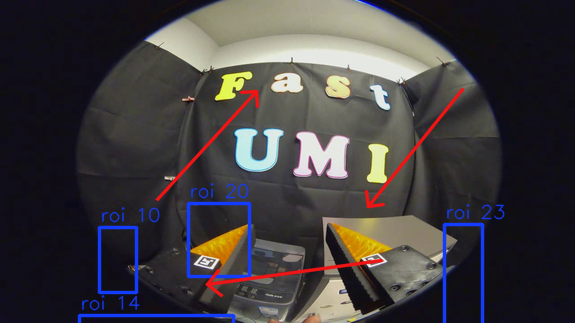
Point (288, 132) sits 89.7cm from the camera.
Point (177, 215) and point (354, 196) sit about 131.1cm from each other.
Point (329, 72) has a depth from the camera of 90.4cm.
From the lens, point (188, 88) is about 82.1cm away.
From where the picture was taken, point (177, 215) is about 85.0cm away.
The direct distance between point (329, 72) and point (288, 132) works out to 69.3cm.
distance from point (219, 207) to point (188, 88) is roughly 114.7cm
